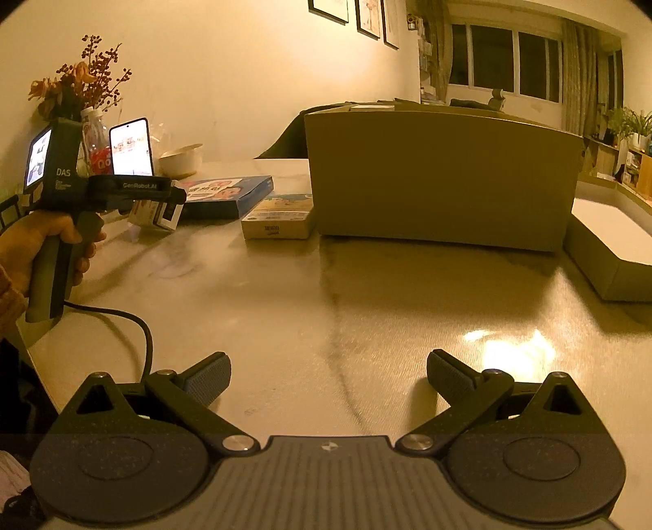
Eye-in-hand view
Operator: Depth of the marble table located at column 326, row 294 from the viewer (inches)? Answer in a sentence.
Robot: The marble table located at column 326, row 294 is at a depth of 8.5 inches.
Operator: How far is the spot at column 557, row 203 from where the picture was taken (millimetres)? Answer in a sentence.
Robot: The estimated depth of the spot at column 557, row 203 from the camera is 203 millimetres.
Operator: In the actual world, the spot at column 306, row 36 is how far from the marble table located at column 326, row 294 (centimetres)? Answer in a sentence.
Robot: Going straight from the spot at column 306, row 36 to the marble table located at column 326, row 294 covers 162.4 centimetres.
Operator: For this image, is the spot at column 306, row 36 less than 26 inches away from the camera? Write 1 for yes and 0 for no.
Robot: 0
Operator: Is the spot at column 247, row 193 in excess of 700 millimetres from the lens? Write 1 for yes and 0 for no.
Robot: 0
